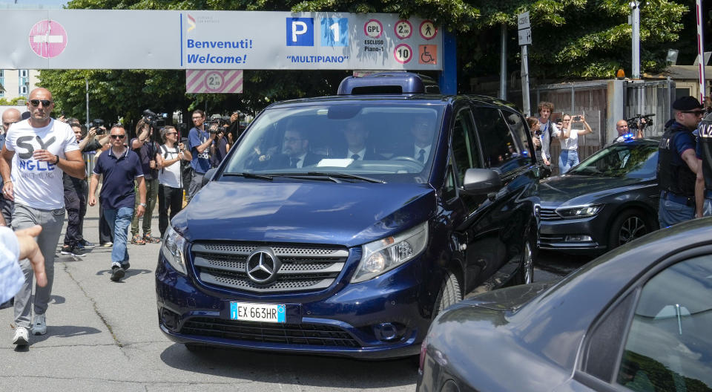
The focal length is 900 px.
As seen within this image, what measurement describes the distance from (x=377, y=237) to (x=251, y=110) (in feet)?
85.2

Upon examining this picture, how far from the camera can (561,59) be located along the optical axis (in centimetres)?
2053

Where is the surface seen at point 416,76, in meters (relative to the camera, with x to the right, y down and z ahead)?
(0.76, -1.50, 11.31)

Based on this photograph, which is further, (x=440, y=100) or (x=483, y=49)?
(x=483, y=49)

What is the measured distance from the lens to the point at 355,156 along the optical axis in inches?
249

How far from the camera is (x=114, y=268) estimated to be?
31.3 ft

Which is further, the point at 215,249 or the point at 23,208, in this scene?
the point at 23,208

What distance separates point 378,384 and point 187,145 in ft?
30.3

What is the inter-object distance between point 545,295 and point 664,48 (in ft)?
72.3

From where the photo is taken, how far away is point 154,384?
549 centimetres

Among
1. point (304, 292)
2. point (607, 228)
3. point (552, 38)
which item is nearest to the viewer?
point (304, 292)

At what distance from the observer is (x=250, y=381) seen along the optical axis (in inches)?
219

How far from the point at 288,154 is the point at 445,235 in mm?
1499

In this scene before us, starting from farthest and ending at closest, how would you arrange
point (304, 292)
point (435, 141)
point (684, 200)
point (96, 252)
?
point (96, 252), point (684, 200), point (435, 141), point (304, 292)

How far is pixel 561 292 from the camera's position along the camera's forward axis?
2.60m

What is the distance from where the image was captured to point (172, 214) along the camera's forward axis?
44.8ft

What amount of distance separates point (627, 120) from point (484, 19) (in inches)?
207

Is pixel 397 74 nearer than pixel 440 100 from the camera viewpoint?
No

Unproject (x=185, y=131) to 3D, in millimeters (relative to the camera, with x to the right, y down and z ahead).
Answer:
(-8048, -3033, 42438)

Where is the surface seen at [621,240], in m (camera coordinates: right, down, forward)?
(3.02, 0.51, 10.21)

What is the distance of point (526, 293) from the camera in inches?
127

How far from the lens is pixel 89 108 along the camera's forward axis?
166 ft

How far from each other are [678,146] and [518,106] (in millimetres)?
14066
